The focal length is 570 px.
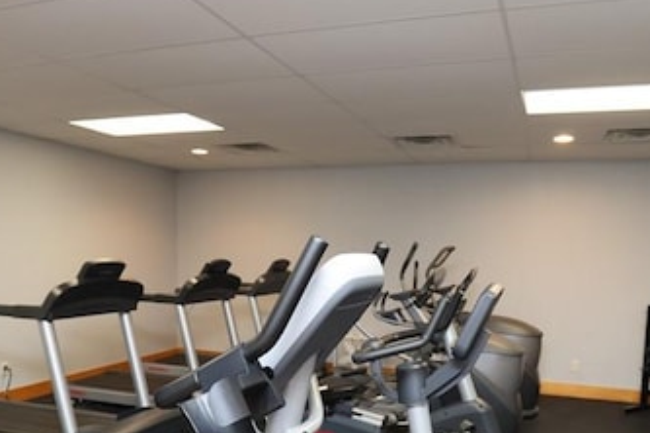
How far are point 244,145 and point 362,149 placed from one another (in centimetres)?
103

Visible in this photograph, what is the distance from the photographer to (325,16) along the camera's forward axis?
2.32 m

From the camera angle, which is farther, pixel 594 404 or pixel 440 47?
pixel 594 404

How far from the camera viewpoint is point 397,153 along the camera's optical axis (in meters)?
5.37

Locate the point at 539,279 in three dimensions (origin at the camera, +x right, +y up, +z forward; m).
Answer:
(2.14, -0.64, 5.56)

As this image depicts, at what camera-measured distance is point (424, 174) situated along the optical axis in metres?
6.04

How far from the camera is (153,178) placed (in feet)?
22.1

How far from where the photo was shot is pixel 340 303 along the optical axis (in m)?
1.06

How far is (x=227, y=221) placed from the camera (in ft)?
22.5

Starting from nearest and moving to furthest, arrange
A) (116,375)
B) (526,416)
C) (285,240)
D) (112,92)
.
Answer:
(112,92) < (526,416) < (116,375) < (285,240)

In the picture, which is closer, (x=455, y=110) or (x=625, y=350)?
(x=455, y=110)

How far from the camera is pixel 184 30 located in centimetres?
254

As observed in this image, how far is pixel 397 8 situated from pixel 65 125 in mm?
3304

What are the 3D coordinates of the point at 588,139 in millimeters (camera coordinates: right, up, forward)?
(2066, 585, 4513)

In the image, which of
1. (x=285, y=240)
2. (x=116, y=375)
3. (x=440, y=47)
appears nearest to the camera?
(x=440, y=47)

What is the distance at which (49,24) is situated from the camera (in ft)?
8.35

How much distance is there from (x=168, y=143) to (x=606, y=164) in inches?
159

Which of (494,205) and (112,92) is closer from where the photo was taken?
(112,92)

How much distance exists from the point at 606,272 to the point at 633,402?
1.26 metres

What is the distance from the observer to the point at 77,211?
563 centimetres

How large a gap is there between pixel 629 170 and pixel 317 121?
10.3ft

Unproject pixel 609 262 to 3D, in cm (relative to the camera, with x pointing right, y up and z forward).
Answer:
(273, -45, 534)

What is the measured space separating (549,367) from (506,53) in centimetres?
387
